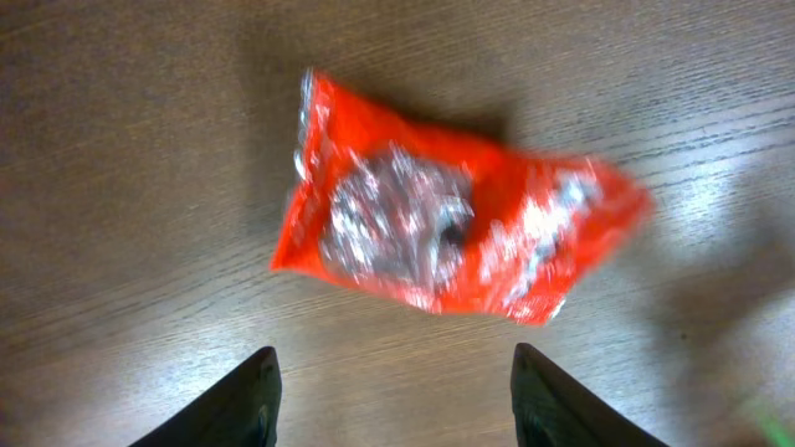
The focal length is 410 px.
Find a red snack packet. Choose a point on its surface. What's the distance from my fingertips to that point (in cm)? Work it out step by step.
Where the fingertips would meet: at (394, 366), depth ≈ 9.5 cm
Red snack packet: at (440, 221), depth ≈ 19.8 cm
Ahead = object depth - fingertip depth = 19.8 - 9.5 = 10.3 cm
Right of the fingertips ≈ 2.1 cm
Down from the fingertips ≈ -3.5 cm
Straight-line distance = √(ahead² + right² + down²) = √(10.3² + 2.1² + (-3.5)²) = 11.1 cm
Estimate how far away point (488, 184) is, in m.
0.193
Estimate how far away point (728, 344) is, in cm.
27.5
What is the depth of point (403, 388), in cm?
28.5
